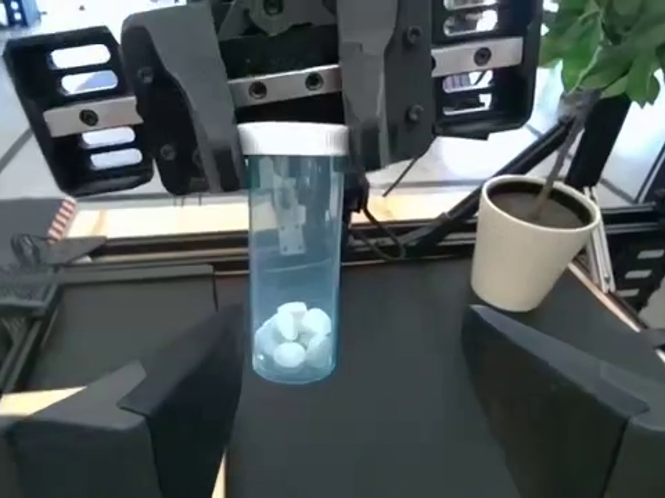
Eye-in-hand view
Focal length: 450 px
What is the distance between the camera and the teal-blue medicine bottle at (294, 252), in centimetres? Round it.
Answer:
Roughly 11 centimetres.
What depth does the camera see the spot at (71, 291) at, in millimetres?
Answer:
Roughly 559 millimetres.
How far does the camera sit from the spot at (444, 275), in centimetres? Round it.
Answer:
It's roughly 64 centimetres from the lens.
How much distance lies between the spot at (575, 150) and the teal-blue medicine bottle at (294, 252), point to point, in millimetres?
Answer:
Straight line: 676 millimetres.
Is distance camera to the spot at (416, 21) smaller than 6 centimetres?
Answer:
no
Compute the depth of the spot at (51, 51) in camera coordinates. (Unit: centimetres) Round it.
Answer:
The camera is 15 centimetres from the spot at (51, 51).
